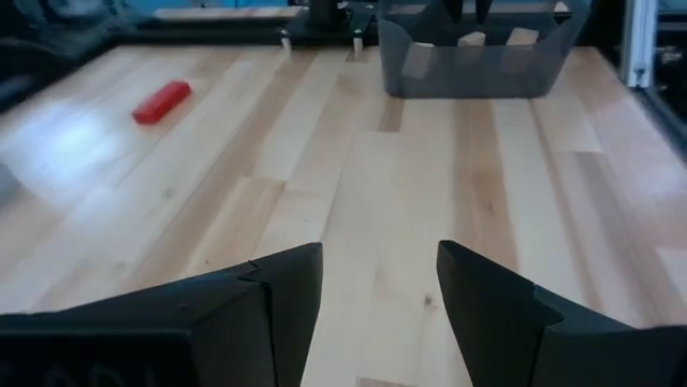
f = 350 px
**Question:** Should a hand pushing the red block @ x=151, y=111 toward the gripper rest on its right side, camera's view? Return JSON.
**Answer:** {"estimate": "no"}

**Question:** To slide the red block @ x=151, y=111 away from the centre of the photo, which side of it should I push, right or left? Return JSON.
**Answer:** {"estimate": "right"}

